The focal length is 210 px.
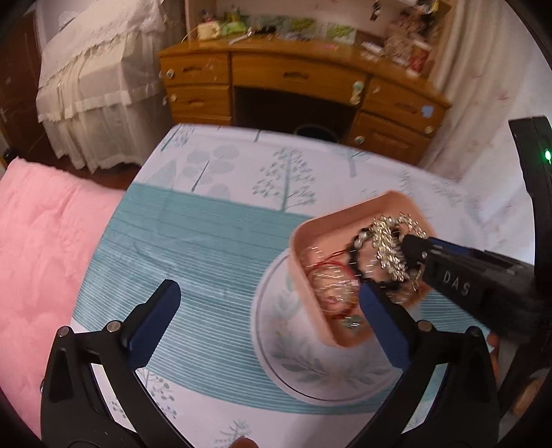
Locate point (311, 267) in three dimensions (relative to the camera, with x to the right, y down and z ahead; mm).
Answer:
(43, 55, 221)

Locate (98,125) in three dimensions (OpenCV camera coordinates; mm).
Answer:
(-998, -528, 844)

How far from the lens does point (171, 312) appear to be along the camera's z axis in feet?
0.30

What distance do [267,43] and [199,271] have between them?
79.5cm

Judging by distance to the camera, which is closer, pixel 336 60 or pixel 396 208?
pixel 396 208

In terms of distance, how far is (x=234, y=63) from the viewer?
0.62 metres

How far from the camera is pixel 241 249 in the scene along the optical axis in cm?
23.7

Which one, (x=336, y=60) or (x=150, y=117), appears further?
(x=150, y=117)

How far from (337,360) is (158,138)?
1209 millimetres

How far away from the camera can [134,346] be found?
56 millimetres

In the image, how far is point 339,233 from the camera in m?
0.25

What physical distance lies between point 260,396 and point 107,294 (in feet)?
0.69

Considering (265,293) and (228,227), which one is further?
(228,227)

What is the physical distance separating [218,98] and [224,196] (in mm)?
689

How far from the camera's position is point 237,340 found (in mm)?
183

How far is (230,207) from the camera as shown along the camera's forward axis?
0.27 m

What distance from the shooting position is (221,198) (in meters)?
0.28

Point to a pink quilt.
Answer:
[45,248]
